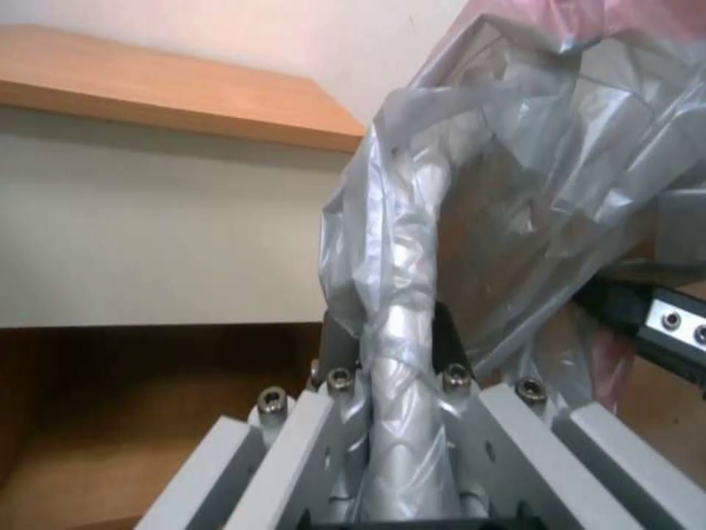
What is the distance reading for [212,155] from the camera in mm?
313

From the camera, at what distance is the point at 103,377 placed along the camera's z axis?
0.57 m

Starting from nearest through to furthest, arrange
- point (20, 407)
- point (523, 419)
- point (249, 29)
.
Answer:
point (523, 419) → point (20, 407) → point (249, 29)

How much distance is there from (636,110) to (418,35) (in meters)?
0.61

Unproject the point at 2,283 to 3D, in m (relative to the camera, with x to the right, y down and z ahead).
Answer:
(-0.301, 0.010, 0.303)

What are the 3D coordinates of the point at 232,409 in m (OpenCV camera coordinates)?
(-0.195, 0.172, 0.574)

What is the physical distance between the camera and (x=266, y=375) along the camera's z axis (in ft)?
2.11

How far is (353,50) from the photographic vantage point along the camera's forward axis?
0.63 m

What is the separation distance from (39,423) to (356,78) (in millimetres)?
632

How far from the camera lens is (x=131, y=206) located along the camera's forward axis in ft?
1.02

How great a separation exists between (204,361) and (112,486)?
20.5 centimetres

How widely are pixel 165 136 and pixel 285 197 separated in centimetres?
10.9

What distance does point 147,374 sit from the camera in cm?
59.0

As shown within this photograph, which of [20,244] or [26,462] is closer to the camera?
[20,244]

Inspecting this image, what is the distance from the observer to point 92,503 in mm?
437

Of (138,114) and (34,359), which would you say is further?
(34,359)

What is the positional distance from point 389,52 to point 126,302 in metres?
0.53

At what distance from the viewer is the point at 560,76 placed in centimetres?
11.9

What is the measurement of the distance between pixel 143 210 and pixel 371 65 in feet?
1.54

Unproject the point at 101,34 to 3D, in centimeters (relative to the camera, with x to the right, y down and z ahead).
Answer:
(-37.0, -25.7, 52.0)

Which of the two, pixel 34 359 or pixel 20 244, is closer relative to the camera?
pixel 20 244

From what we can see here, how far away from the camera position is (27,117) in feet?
0.87

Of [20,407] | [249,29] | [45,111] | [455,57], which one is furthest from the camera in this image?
[249,29]
